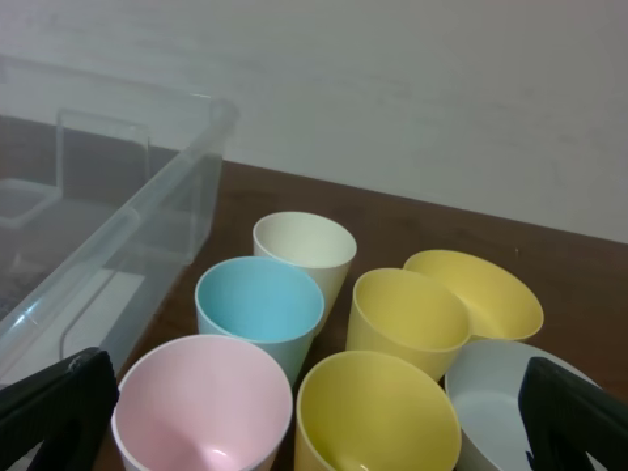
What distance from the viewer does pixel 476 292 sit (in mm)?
411

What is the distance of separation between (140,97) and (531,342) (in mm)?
430

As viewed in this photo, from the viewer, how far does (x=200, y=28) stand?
20.98 inches

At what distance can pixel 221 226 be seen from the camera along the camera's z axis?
46.6cm

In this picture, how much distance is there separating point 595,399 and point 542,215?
60.5cm

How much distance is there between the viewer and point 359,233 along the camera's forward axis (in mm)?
506

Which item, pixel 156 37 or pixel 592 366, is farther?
pixel 156 37

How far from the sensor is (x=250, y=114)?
0.582 meters

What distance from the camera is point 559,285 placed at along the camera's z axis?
48.2 cm

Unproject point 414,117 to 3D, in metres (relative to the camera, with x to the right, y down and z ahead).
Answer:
(0.132, -0.156, 0.558)

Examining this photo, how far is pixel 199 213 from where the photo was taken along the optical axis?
0.382 metres

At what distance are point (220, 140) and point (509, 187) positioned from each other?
0.423 metres

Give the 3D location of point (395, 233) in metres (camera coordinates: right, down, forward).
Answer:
(0.100, -0.002, 0.522)

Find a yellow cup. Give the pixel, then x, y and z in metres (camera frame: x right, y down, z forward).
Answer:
(374, 412), at (0.034, 0.100, 0.240)

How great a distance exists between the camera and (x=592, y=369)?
0.371m

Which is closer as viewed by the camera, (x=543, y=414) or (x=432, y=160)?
(x=543, y=414)

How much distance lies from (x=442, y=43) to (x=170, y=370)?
0.480 meters

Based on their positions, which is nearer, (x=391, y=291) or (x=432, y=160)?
(x=391, y=291)

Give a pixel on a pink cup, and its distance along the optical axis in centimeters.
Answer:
(203, 401), 23.3 centimeters
